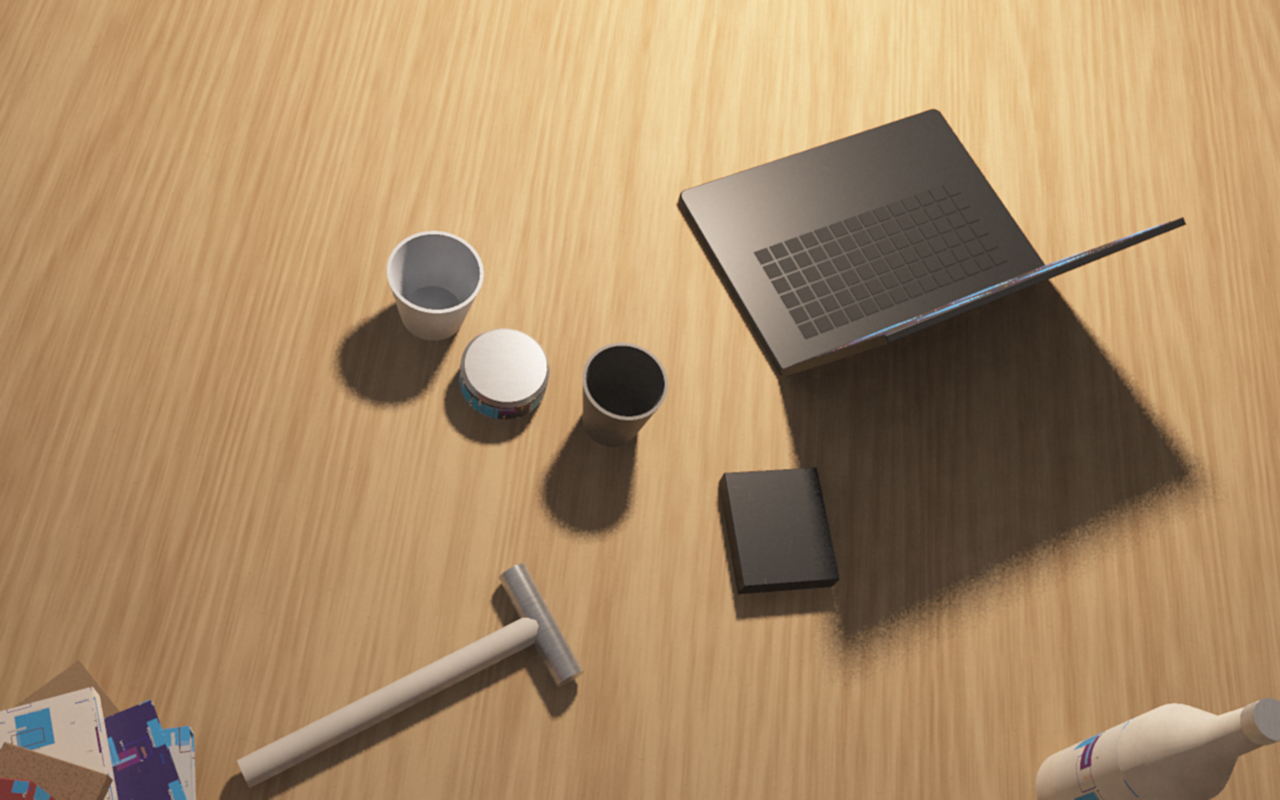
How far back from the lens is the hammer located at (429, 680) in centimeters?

111 cm

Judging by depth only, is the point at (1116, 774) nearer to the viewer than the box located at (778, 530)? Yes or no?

Yes

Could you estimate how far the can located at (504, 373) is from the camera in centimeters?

124 cm

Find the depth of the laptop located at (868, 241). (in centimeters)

141 cm

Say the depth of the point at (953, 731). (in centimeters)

120 cm

